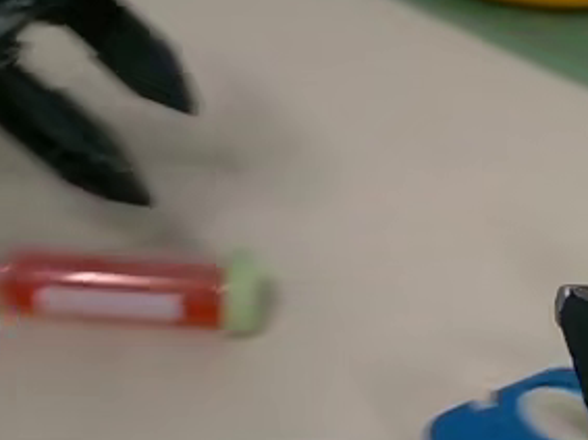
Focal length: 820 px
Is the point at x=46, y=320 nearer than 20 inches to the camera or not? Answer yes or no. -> Yes.
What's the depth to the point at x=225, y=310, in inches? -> 12.4 inches.
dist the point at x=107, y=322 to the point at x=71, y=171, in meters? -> 0.069 meters.
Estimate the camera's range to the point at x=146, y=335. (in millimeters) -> 322 millimeters.
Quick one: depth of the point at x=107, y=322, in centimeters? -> 32.5 centimeters.
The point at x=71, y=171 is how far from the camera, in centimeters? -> 29.0 centimeters.
